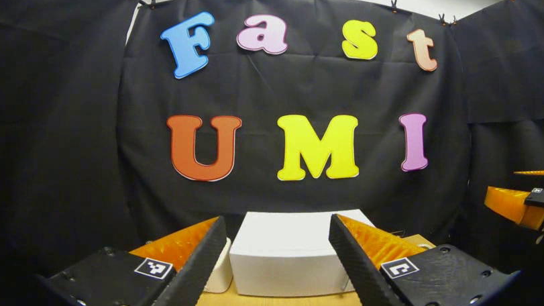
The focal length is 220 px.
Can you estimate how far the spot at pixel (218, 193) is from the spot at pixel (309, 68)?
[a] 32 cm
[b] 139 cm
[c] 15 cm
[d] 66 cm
[d]
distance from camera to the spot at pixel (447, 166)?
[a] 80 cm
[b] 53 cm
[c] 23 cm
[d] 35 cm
[a]
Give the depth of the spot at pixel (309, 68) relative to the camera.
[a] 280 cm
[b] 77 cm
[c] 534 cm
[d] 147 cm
[b]
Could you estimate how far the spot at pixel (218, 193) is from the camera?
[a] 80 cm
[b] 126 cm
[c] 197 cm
[a]
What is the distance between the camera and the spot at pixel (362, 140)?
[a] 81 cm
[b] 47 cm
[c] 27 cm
[a]
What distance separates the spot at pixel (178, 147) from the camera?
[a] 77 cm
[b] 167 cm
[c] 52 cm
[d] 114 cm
[a]
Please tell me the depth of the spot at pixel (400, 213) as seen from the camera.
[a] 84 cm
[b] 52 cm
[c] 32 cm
[a]
